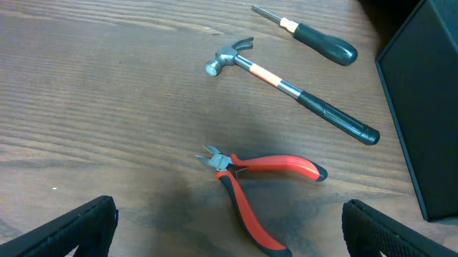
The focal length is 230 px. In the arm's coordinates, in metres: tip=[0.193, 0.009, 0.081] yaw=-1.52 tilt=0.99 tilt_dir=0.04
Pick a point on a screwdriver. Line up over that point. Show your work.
Screwdriver: pixel (330, 46)
Going straight down, the gripper lands at: (226, 235)
Offset right in the picture: about 0.112 m
Offset up in the picture: about 0.195 m
Picture right, in the arm's axes = (cos(yaw), sin(yaw)) = (cos(-1.52), sin(-1.52)) = (0.051, -0.999)
Picture up, in the arm's axes = (-sin(yaw), cos(yaw)) = (0.999, 0.051)
Move = offset right * picture right + offset up * picture up = 0.112 * (0.051, -0.999) + 0.195 * (0.999, 0.051) = (0.201, -0.102) m
Target = tip + move = (0.193, 0.009) + (0.201, -0.102) = (0.394, -0.093) m
Distance to move = sqrt(0.201^2 + (-0.102)^2) = 0.225 m
Lined up before moving (within 0.02 m)? 0.225 >= 0.02, so no
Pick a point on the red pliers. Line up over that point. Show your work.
Red pliers: pixel (287, 163)
Going straight down, the gripper lands at: (226, 235)
Offset right in the picture: about 0.049 m
Offset up in the picture: about 0.056 m
Picture right, in the arm's axes = (cos(yaw), sin(yaw)) = (cos(-1.52), sin(-1.52)) = (0.051, -0.999)
Picture up, in the arm's axes = (-sin(yaw), cos(yaw)) = (0.999, 0.051)
Move = offset right * picture right + offset up * picture up = 0.049 * (0.051, -0.999) + 0.056 * (0.999, 0.051) = (0.058, -0.046) m
Target = tip + move = (0.193, 0.009) + (0.058, -0.046) = (0.251, -0.037) m
Distance to move = sqrt(0.058^2 + (-0.046)^2) = 0.074 m
Lined up before moving (within 0.02 m)? 0.074 >= 0.02, so no
